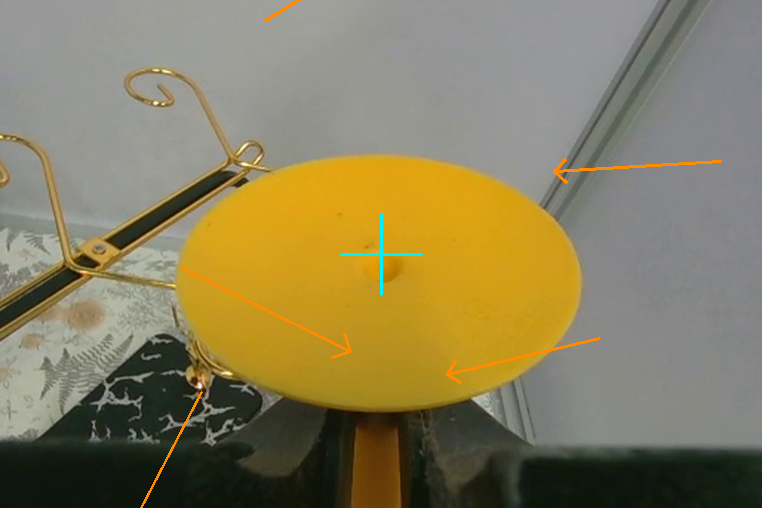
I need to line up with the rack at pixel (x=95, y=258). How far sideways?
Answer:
Left by 17 centimetres
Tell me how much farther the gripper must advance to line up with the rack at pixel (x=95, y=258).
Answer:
14 centimetres
